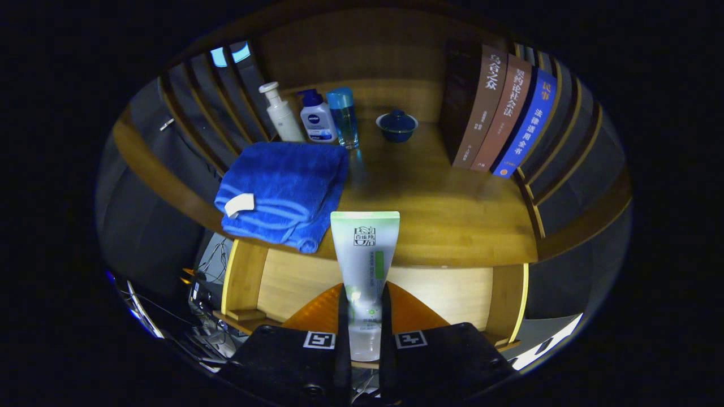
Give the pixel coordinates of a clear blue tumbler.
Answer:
(343, 117)

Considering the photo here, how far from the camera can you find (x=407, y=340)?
5.4 cm

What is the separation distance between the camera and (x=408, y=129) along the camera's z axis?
294 mm

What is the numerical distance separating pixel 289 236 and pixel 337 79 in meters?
0.358

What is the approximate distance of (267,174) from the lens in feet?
0.776

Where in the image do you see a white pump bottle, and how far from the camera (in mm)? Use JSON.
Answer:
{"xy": [281, 113], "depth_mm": 254}

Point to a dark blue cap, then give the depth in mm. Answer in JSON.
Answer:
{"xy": [311, 99], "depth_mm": 251}

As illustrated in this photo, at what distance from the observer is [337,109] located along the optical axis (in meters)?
0.242

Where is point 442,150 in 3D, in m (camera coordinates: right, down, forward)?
(0.148, -0.137, 0.323)

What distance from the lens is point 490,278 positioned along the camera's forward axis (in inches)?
11.41

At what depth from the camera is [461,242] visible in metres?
0.232

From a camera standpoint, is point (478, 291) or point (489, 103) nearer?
point (489, 103)

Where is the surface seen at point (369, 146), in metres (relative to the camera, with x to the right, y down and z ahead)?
(0.006, -0.145, 0.341)

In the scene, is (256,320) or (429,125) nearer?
(256,320)

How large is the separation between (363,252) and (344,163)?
8.82 inches

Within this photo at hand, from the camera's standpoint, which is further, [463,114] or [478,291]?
[478,291]

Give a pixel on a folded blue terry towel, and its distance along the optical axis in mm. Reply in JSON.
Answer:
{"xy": [282, 189], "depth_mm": 221}

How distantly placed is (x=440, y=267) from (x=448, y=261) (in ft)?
0.045

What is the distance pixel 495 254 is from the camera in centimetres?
21.5

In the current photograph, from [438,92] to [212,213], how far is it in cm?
49.8

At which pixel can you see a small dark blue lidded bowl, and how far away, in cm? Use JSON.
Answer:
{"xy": [397, 125], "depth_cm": 29.6}

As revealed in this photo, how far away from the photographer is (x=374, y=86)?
0.301 m
